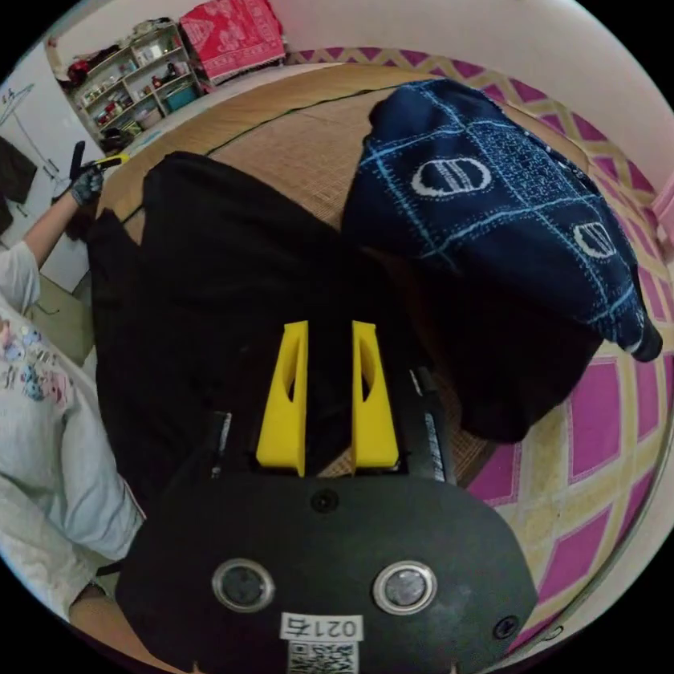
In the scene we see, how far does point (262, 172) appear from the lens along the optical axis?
1.300 ft

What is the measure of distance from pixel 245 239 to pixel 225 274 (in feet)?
0.222

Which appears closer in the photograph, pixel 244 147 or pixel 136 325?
pixel 136 325

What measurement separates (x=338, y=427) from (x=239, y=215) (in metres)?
0.372

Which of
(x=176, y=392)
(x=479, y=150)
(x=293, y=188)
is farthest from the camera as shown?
(x=293, y=188)

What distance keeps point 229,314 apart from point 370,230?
0.664 feet

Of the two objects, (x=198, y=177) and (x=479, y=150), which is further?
(x=198, y=177)

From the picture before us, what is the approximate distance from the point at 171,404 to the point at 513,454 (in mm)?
425

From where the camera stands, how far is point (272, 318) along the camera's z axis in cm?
26.9

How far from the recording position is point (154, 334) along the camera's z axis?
0.276 metres

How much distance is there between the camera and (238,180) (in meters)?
0.383

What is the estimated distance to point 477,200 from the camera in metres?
0.146

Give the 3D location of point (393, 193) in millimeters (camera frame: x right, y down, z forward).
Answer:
(50, -123, 170)

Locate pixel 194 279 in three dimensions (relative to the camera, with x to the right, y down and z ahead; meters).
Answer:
(-0.219, -0.086, 0.301)

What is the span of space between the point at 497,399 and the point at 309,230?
1.004 ft

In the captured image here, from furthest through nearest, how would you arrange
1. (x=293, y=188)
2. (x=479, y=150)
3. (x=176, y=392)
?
(x=293, y=188) → (x=176, y=392) → (x=479, y=150)

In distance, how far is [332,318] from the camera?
26.2cm

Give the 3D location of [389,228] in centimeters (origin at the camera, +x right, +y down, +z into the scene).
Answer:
(4.5, -9.1, 17.6)

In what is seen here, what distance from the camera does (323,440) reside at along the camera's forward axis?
22.1 cm

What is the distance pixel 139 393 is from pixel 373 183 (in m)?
0.396

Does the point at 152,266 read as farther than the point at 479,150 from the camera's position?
Yes

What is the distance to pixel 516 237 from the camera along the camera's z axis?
132 mm

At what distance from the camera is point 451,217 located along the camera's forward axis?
0.148 m
